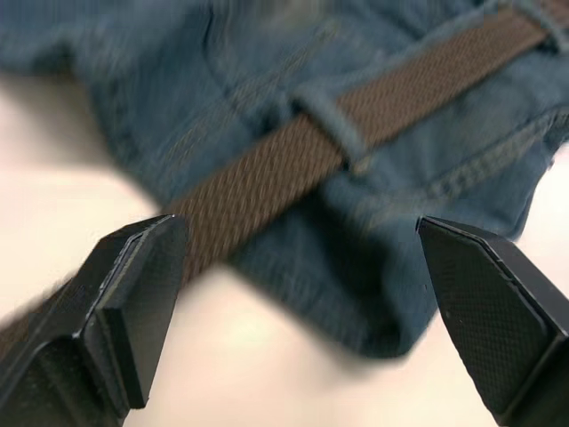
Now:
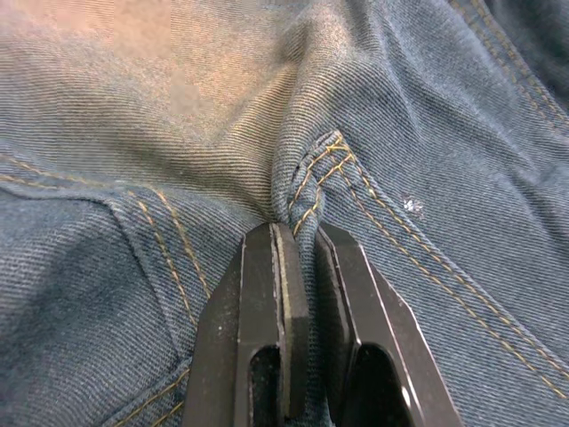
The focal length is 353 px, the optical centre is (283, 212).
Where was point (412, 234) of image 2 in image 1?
out of view
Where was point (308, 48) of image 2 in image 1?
out of view
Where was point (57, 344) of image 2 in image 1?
out of view
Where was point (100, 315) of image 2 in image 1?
out of view
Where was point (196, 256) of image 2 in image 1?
out of view
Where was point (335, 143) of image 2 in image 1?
out of view
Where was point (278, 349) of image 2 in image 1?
on the gripper
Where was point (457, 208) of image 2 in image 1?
out of view
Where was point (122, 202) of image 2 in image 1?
out of view
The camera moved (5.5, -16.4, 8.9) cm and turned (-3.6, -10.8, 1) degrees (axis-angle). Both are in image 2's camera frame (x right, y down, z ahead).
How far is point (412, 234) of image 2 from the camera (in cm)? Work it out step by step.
In image 1: out of view, so can't triangulate
Depth: about 10.4 cm
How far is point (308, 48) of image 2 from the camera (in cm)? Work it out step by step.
In image 1: out of view, so can't triangulate
Depth: about 11.2 cm
